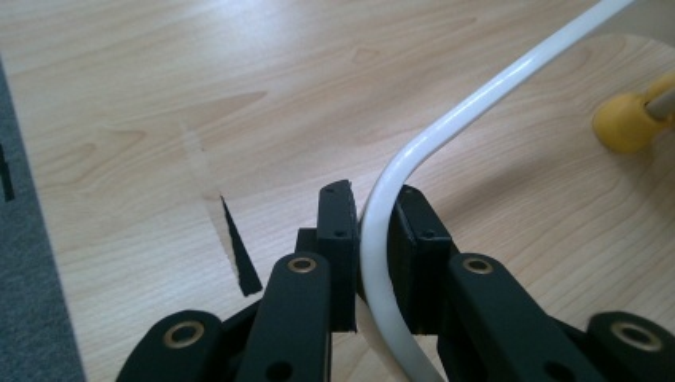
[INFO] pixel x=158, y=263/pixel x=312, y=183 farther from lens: Pixel x=312, y=183.
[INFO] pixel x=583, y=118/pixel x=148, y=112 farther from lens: Pixel x=583, y=118.
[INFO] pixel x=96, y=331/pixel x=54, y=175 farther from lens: Pixel x=54, y=175.
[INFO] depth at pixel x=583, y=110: 24.4 cm.
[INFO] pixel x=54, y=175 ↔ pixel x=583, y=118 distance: 32.5 cm.
